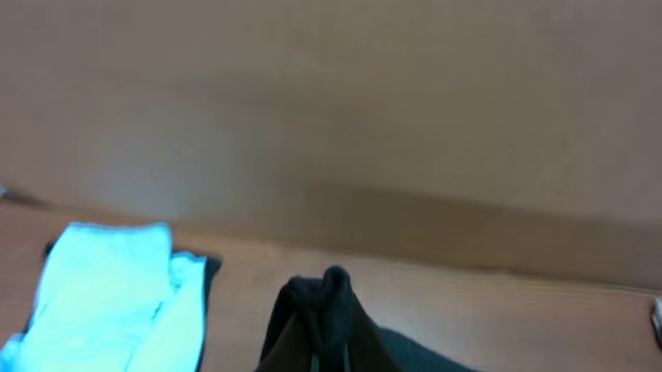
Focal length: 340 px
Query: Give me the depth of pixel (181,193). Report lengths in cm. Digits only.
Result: 47
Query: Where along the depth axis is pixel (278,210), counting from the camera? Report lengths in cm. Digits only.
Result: 48
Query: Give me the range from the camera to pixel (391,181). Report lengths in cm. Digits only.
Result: 40
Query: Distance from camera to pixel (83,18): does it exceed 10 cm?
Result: Yes.
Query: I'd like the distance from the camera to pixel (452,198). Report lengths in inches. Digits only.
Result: 17
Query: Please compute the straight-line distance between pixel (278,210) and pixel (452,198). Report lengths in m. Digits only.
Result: 0.24
